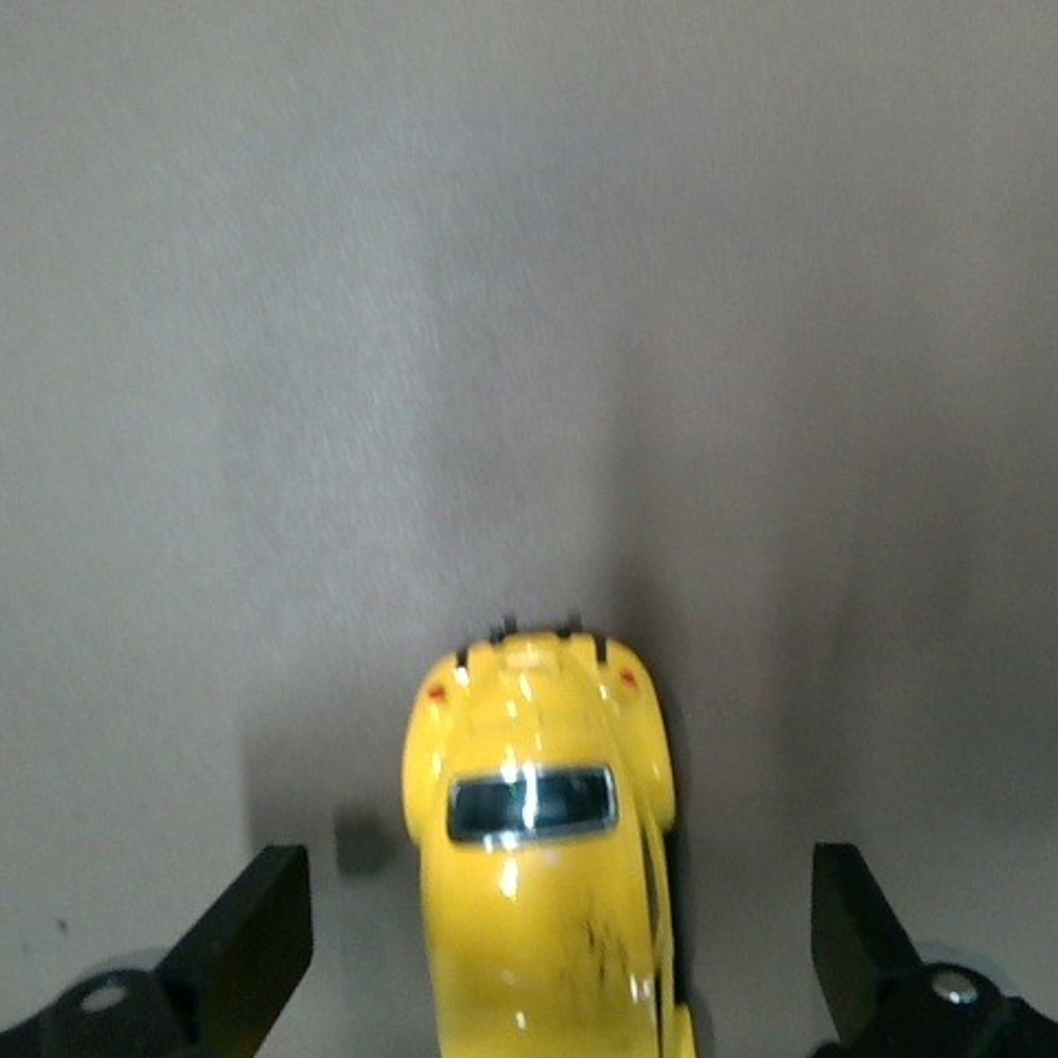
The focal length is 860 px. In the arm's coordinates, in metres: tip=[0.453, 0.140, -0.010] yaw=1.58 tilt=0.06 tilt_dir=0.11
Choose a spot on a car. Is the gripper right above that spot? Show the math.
Car: pixel (547, 847)
Where the gripper would land: (563, 861)
Gap right in the image ≈ 0.000 m
Gap up in the image ≈ 0.021 m
Image right, in the arm's axes = (cos(yaw), sin(yaw)) = (cos(1.58), sin(1.58)) = (-0.009, 1.000)
Image up, in the arm's axes = (-sin(yaw), cos(yaw)) = (-1.000, -0.009)
Move = gap right * image right + gap up * image up = 0.000 * (-0.009, 1.000) + 0.021 * (-1.000, -0.009) = (-0.021, 0.000) m
Target = tip + move = (0.453, 0.140) + (-0.021, 0.000) = (0.432, 0.140) m
Length of the move = sqrt((-0.021)^2 + 0.000^2) = 0.021 m
Lined up (within 0.02 m)? 0.021 >= 0.02, so no
